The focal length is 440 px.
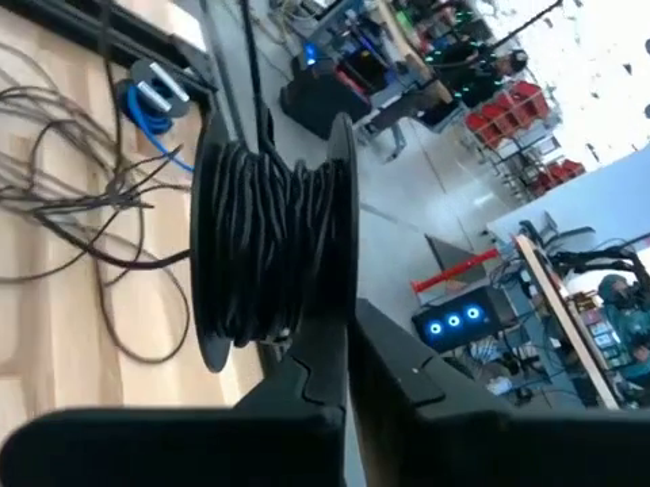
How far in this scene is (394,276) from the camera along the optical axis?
287.0cm

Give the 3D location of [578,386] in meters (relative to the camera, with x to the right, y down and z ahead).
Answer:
(1.609, 0.906, 2.841)

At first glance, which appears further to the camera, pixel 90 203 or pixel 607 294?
pixel 607 294

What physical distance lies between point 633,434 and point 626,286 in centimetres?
327.1

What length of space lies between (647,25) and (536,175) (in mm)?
1741

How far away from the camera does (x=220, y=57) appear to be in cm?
240.9

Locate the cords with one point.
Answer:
[6, 190]

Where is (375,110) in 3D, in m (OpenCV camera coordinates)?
(0.400, -1.063, 3.485)

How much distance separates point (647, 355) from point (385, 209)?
1846mm

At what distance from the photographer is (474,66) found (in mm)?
3278

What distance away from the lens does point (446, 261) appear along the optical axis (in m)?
3.86

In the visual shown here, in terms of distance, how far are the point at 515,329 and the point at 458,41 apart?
2.14m

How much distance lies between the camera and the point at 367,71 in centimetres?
309.3

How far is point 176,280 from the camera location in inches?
14.74

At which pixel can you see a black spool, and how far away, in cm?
[274, 232], 11.0 cm

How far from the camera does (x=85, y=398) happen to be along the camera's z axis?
26.9 cm

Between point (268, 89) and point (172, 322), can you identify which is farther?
point (268, 89)

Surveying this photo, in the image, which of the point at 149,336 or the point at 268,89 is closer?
the point at 149,336

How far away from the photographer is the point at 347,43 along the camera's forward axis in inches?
122.51
